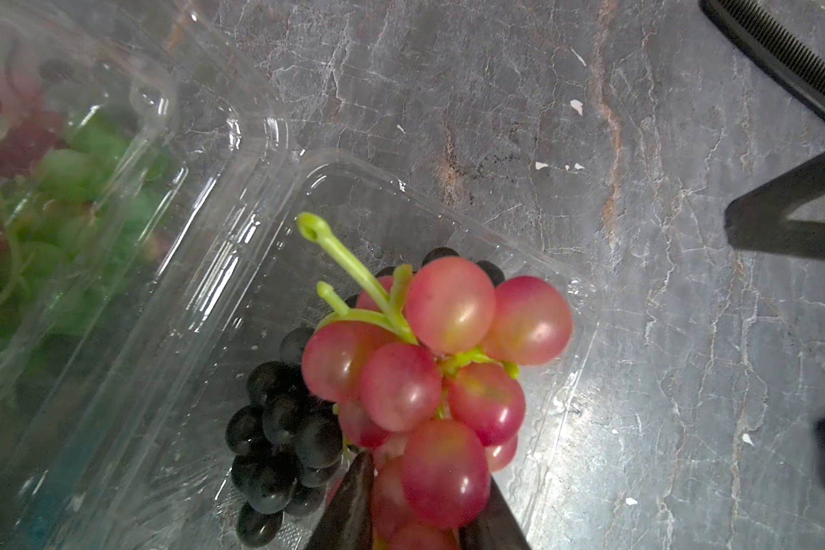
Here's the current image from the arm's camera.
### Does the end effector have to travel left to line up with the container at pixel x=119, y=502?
yes

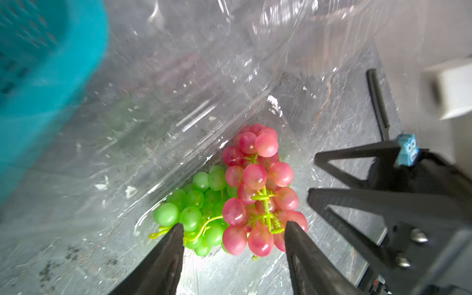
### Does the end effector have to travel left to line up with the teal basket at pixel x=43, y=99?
yes

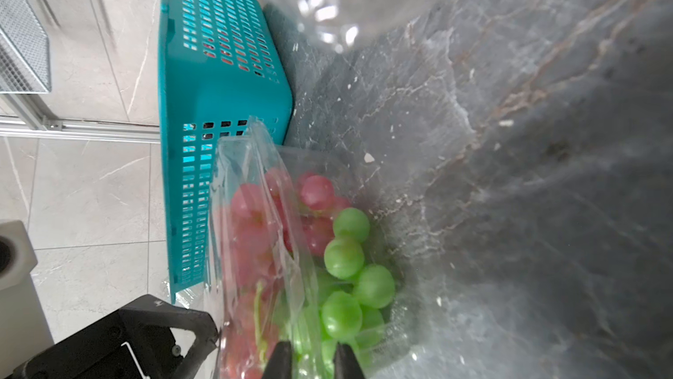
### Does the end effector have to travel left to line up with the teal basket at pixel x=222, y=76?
yes

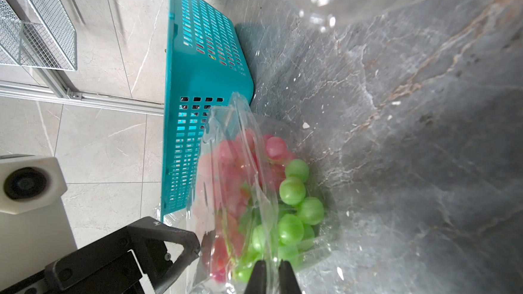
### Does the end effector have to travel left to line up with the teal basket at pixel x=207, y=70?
yes

